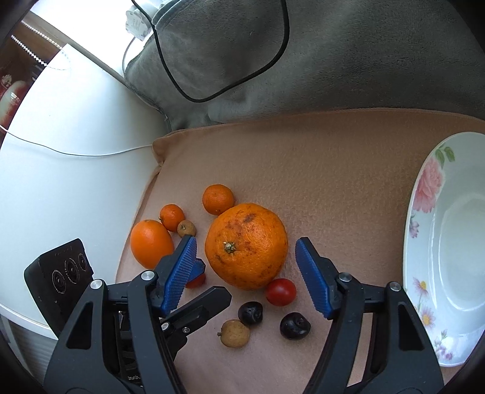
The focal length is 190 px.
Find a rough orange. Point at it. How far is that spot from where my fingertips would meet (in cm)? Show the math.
Where the fingertips would meet: pixel (245, 242), depth ≈ 12.9 cm
Rough orange: pixel (246, 245), depth ≈ 12.6 cm
Forward = object depth - fingertip depth = 12.6 - 12.9 = -0.3 cm
Right of the fingertips ≈ 0.1 cm
Down from the fingertips ≈ 0.2 cm
Total distance = √(forward² + right² + down²) = √((-0.3)² + 0.1² + 0.2²) = 0.4 cm
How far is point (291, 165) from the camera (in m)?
0.191
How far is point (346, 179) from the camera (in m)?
0.149
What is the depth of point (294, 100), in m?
0.167
